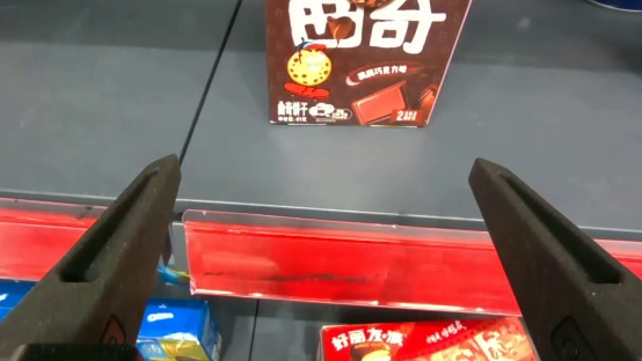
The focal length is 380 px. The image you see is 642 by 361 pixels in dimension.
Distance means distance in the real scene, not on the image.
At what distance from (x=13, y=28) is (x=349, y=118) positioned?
10.26 inches

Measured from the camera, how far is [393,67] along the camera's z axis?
0.195m

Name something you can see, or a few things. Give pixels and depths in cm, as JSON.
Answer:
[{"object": "brown carton", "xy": [366, 42], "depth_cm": 18.5}]

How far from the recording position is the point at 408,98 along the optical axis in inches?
8.25

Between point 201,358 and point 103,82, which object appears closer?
point 103,82

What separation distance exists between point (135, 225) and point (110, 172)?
12.9 cm

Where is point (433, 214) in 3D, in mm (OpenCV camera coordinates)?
(55, 17, 189)

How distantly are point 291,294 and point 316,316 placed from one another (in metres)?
0.415

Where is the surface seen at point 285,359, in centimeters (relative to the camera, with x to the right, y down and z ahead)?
(-5.6, 28.0, 58.8)

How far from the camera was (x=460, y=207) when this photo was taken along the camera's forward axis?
19.1 centimetres

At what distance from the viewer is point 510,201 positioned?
10.4cm

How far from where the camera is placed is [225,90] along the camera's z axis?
23.8cm

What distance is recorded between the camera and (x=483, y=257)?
18.5cm

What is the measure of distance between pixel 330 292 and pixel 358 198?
0.054 metres

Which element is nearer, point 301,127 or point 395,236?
point 395,236

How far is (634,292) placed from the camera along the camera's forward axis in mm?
77

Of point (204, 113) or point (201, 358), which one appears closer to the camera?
point (204, 113)

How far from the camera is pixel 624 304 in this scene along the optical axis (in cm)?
7.4
